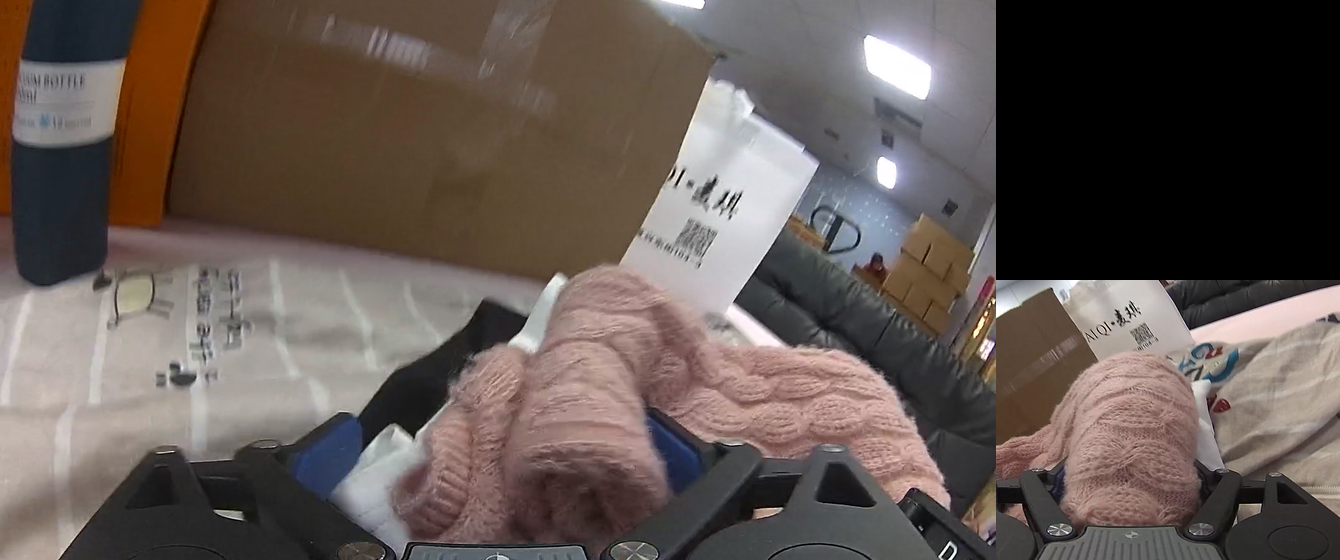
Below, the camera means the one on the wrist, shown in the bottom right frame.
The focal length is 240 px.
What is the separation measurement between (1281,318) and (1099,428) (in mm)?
464

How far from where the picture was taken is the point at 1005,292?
3.071 metres

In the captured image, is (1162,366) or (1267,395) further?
(1267,395)

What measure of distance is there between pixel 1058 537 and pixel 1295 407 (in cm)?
17.1

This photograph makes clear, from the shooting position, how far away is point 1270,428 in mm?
168

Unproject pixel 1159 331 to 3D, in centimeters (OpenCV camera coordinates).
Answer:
(-1.7, -20.8, 54.1)

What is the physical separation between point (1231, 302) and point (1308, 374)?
137.9 centimetres

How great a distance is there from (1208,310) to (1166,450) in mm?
1534

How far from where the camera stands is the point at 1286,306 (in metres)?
0.461

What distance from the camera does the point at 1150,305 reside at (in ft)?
1.648

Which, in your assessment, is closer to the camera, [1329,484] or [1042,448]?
[1329,484]

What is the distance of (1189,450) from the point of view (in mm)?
111

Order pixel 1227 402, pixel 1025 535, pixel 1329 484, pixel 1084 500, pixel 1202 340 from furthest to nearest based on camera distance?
pixel 1202 340, pixel 1227 402, pixel 1329 484, pixel 1084 500, pixel 1025 535

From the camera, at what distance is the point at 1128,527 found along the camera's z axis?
0.060 meters

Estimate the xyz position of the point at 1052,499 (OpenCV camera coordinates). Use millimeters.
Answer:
(-37, 27, 71)

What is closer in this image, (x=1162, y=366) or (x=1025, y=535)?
(x=1025, y=535)

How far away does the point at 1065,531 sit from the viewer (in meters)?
0.056

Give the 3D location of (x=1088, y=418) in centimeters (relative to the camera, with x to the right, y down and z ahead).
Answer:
(-3.7, -0.1, 11.0)

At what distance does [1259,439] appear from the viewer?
17.1cm

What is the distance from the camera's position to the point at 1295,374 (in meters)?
0.182

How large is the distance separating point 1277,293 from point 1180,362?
1.167 metres

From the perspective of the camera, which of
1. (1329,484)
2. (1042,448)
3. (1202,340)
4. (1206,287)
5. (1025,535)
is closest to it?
(1025,535)

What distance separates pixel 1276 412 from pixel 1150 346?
1.431 feet
